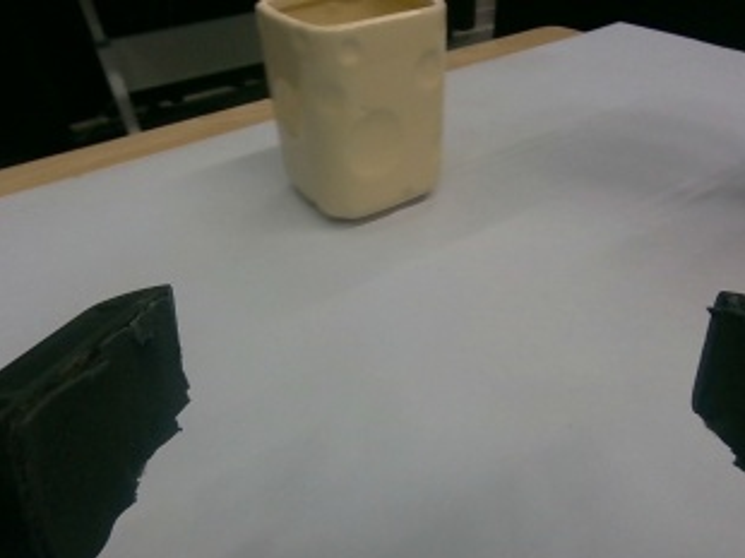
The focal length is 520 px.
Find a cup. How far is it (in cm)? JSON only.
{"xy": [352, 51], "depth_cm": 24.6}
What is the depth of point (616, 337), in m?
0.24
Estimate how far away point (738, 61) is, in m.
0.50
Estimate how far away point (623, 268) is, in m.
0.28
